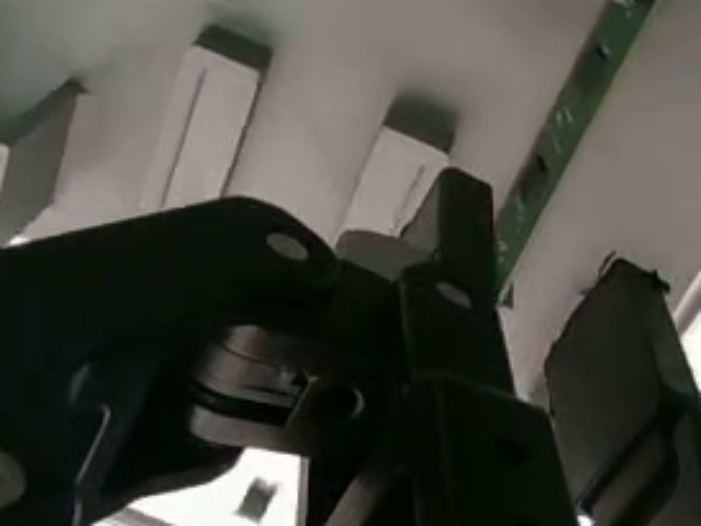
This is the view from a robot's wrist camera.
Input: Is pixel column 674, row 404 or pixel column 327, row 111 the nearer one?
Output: pixel column 674, row 404
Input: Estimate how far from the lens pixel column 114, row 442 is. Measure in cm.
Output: 9.9 centimeters
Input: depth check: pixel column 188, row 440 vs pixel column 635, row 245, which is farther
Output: pixel column 635, row 245
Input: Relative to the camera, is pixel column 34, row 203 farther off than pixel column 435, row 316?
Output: yep
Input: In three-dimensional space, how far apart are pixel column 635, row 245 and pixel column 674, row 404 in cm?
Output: 13.5 centimeters
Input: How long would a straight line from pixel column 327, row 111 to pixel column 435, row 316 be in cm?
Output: 14.1 centimeters
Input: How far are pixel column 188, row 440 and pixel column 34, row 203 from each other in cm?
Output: 16.5 centimeters
